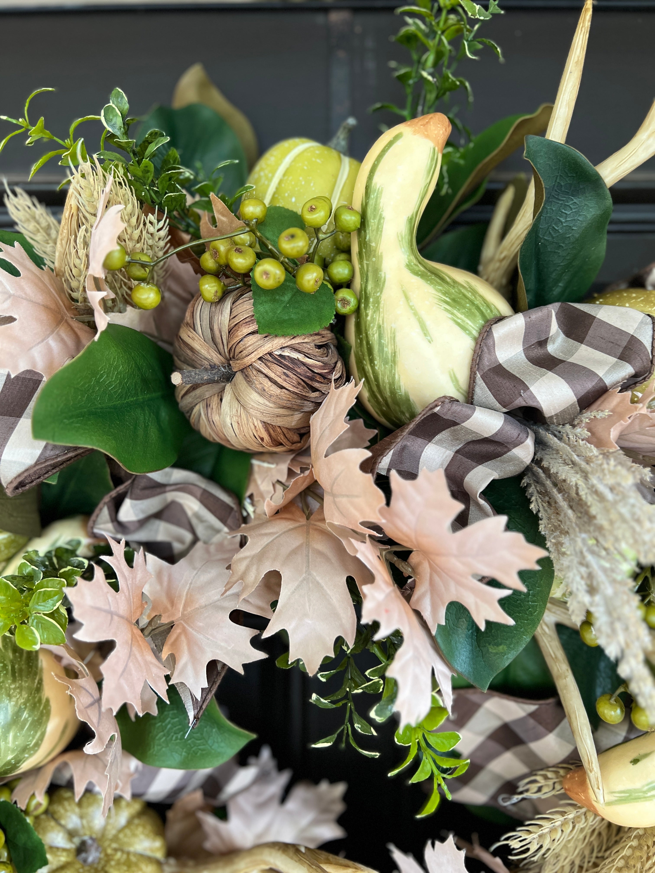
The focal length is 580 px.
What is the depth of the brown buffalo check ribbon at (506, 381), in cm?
43.7
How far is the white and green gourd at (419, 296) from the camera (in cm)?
44.8
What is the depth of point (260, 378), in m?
0.462
